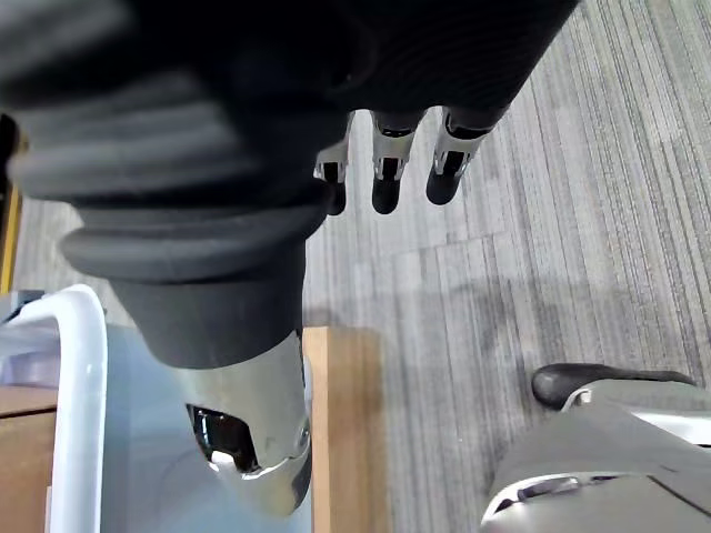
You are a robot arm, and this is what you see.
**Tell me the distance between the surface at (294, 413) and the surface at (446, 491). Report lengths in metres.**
approximately 0.593 metres

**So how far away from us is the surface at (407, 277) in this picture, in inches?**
approximately 25.9 inches

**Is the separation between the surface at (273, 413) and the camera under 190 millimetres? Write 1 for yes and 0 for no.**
1

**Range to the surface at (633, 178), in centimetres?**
approximately 52.2 centimetres

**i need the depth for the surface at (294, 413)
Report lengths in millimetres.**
approximately 103 millimetres

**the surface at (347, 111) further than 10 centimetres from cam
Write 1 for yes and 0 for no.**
0

